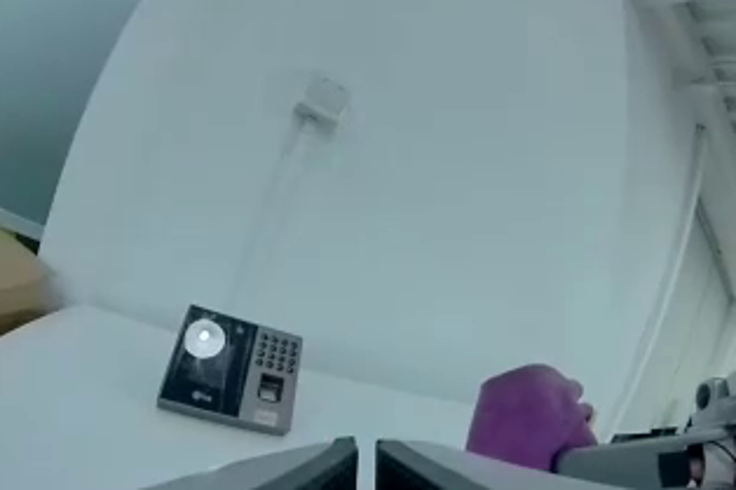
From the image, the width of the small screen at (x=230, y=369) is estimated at 8.6cm.
